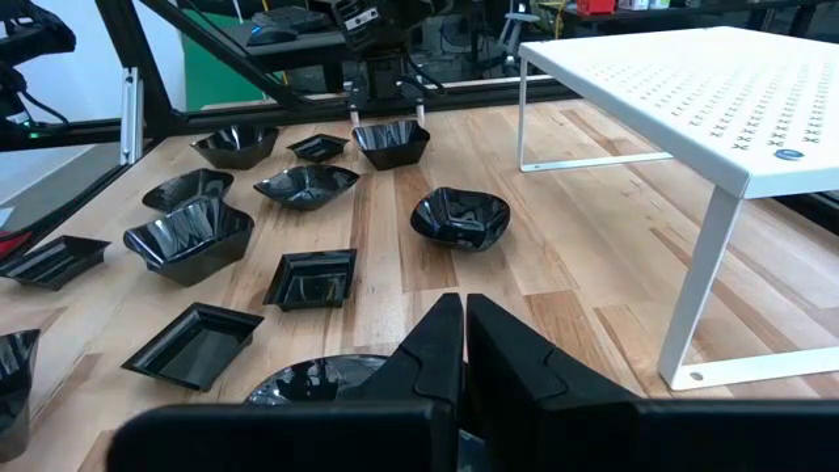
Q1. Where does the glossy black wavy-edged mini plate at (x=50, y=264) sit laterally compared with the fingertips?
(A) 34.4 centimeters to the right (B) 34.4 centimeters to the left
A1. B

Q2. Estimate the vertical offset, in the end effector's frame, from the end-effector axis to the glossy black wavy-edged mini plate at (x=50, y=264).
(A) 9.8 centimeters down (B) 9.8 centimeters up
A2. A

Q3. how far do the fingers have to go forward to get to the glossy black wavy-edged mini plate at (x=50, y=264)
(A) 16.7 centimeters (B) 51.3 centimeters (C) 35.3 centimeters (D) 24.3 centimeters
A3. D

